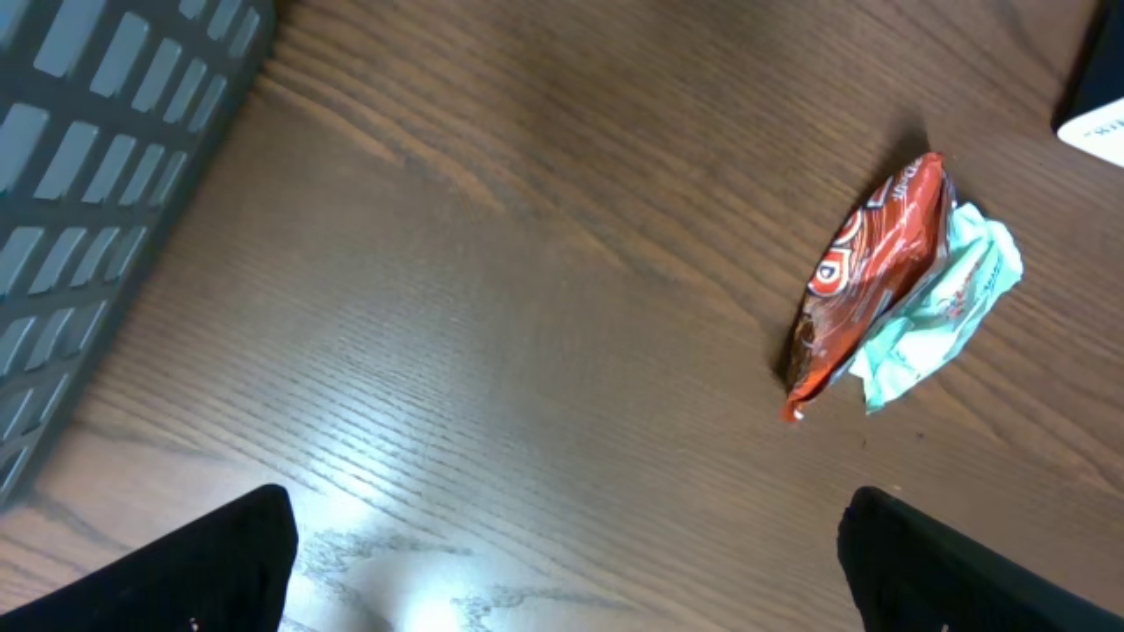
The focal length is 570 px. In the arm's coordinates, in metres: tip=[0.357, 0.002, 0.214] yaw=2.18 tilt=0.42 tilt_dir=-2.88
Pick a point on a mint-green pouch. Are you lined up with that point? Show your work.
Mint-green pouch: pixel (915, 339)
Spot straight below the gripper: (503, 351)
Error right in the image ≈ 0.216 m
Error up in the image ≈ 0.010 m
Image right, in the arm's axes = (cos(yaw), sin(yaw)) = (cos(2.18), sin(2.18)) = (-0.572, 0.820)
Image up, in the arm's axes = (-sin(yaw), cos(yaw)) = (-0.820, -0.572)
Move = error right · image right + error up · image up = 0.216 · (-0.572, 0.820) + 0.010 · (-0.820, -0.572) = (-0.132, 0.171) m
Goal = tip + move = (0.357, 0.002) + (-0.132, 0.171) = (0.225, 0.173) m
Distance to move = √((-0.132)² + 0.171²) = 0.216 m
Lined up (within 0.02 m)? 0.216 ≥ 0.02, so no
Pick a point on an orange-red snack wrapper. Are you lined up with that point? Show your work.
Orange-red snack wrapper: pixel (887, 248)
Spot straight below the gripper: (503, 351)
Error right in the image ≈ 0.208 m
Error up in the image ≈ 0.060 m
Image right, in the arm's axes = (cos(yaw), sin(yaw)) = (cos(2.18), sin(2.18)) = (-0.572, 0.820)
Image up, in the arm's axes = (-sin(yaw), cos(yaw)) = (-0.820, -0.572)
Move = error right · image right + error up · image up = 0.208 · (-0.572, 0.820) + 0.060 · (-0.820, -0.572) = (-0.168, 0.136) m
Goal = tip + move = (0.357, 0.002) + (-0.168, 0.136) = (0.189, 0.138) m
Distance to move = √((-0.168)² + 0.136²) = 0.216 m
Lined up (within 0.02 m)? 0.216 ≥ 0.02, so no
